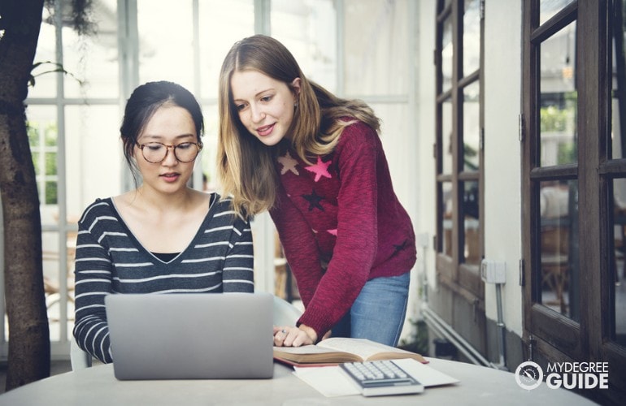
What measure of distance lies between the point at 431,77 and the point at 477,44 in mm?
638

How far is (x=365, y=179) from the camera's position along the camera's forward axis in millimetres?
1732

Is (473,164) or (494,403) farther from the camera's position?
(473,164)

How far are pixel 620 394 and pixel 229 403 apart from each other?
102cm

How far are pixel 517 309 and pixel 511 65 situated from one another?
93cm

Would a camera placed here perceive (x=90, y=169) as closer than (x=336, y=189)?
No

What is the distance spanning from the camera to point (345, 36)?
389cm

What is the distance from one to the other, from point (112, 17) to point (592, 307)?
3024 mm

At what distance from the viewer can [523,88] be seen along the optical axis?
2.31 metres

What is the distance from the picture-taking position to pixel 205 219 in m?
1.86

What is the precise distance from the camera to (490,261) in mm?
2592

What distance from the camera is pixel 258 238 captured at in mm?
3859

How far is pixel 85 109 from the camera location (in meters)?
3.73

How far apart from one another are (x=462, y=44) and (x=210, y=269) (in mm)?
2107

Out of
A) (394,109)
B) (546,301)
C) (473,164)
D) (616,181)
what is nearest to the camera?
(616,181)

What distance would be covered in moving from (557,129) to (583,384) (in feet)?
4.22

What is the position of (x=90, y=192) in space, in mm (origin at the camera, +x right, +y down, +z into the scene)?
(-1302, -60, 3771)

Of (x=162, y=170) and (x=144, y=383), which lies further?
(x=162, y=170)

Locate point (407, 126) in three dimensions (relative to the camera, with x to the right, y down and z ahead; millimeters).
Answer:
(587, -476, 3992)

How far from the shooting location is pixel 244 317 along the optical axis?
1103mm

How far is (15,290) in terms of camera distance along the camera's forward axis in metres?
2.05

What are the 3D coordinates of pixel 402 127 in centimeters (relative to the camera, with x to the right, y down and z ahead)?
(55, -47, 400)

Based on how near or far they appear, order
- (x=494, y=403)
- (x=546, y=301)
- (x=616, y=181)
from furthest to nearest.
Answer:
(x=546, y=301)
(x=616, y=181)
(x=494, y=403)
